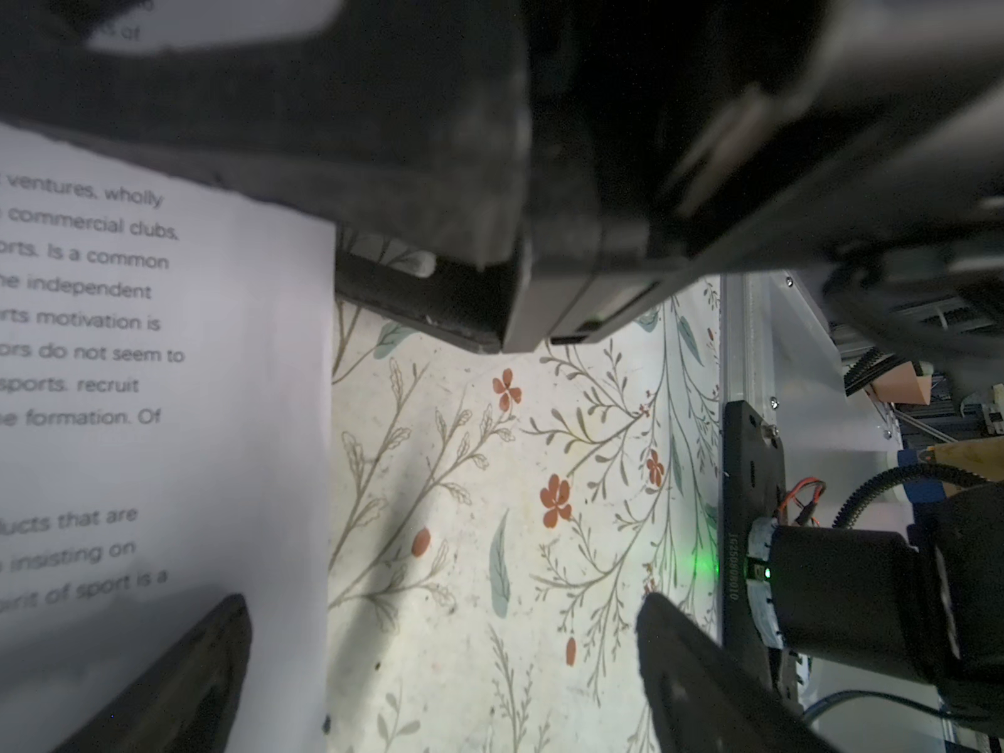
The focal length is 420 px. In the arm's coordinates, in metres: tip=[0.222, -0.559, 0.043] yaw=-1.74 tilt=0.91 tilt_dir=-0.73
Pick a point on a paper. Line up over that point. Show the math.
Paper: at (87, 312)
Spot straight below the gripper: (376, 596)
Offset right in the image ~ -0.073 m
Offset up in the image ~ 0.062 m
Image right, in the arm's axes = (cos(yaw), sin(yaw)) = (cos(-1.74), sin(-1.74)) = (-0.168, -0.986)
Image up, in the arm's axes = (-sin(yaw), cos(yaw)) = (0.986, -0.168)
Move = offset right * image right + offset up * image up = -0.073 * (-0.168, -0.986) + 0.062 * (0.986, -0.168) = (0.073, 0.062) m
New position = tip + move = (0.222, -0.559) + (0.073, 0.062) = (0.295, -0.497) m
Distance to move = sqrt(0.073**2 + 0.062**2) = 0.096 m
Already lined up (within 0.02 m)? 0.096 >= 0.02, so no
